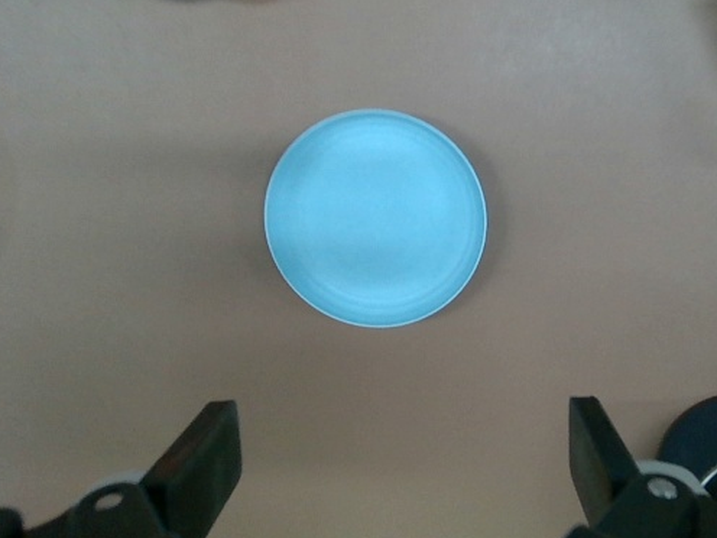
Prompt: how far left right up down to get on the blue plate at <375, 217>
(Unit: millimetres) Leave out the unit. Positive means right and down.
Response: [-49, -4]

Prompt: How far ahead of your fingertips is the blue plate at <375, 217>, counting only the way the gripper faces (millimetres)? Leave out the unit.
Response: 360

